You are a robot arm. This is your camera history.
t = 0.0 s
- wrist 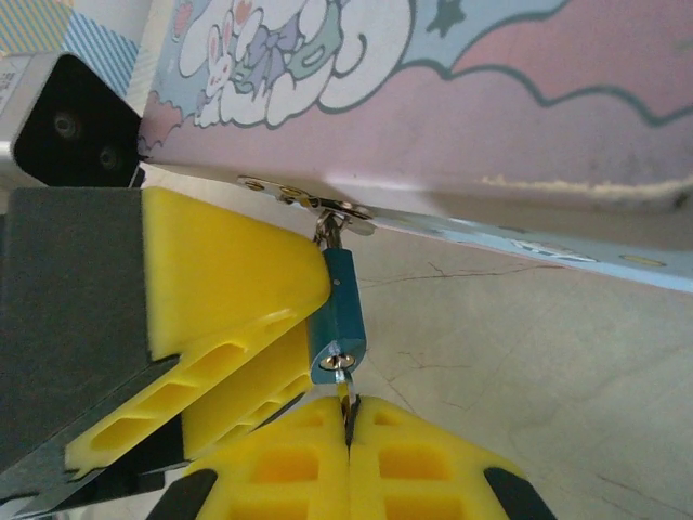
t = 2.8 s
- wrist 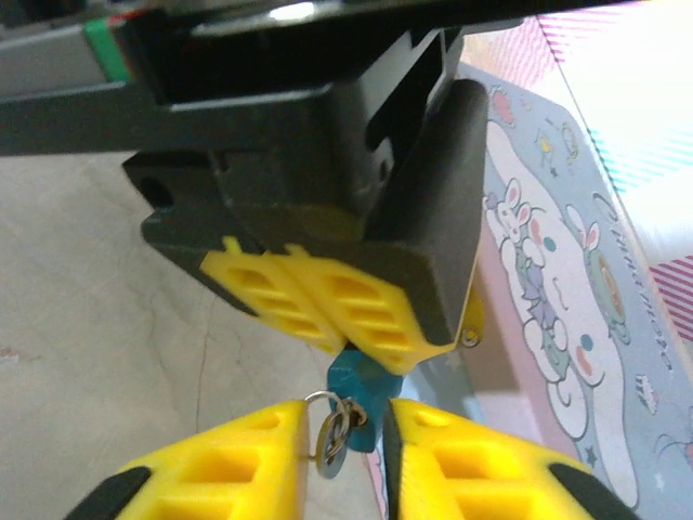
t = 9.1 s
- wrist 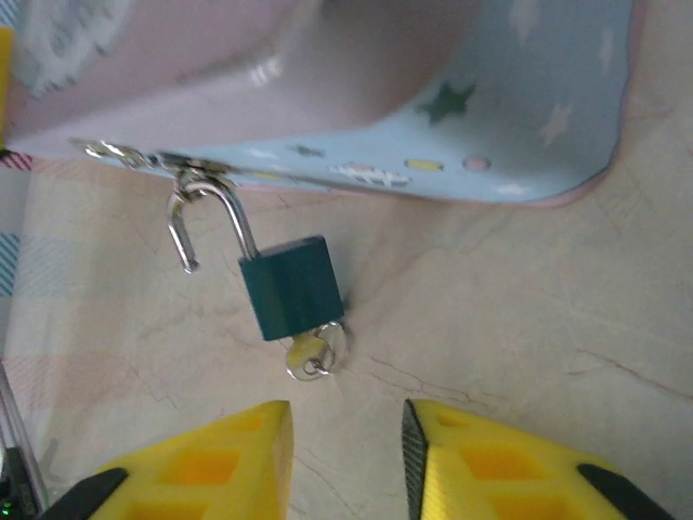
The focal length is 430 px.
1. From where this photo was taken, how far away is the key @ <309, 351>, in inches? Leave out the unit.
5.2
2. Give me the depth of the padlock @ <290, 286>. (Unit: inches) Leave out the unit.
4.6
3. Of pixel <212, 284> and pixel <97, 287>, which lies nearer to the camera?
pixel <212, 284>
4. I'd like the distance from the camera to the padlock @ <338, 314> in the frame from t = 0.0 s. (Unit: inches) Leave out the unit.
3.6
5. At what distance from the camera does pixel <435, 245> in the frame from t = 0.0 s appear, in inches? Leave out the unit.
5.5
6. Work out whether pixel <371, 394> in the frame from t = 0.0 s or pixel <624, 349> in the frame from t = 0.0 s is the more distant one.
pixel <371, 394> in the frame from t = 0.0 s
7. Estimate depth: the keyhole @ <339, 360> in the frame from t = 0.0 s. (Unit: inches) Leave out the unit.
3.6
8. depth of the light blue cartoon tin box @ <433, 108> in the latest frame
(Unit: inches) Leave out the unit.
2.0
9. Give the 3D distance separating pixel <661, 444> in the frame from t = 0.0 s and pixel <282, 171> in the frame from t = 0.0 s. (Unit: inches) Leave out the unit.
3.7
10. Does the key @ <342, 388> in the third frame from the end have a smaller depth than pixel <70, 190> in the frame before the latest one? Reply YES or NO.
YES
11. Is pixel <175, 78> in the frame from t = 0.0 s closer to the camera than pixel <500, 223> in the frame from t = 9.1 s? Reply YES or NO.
NO
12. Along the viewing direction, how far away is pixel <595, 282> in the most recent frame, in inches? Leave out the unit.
3.2
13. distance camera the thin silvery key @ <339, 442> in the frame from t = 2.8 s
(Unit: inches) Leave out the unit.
3.7
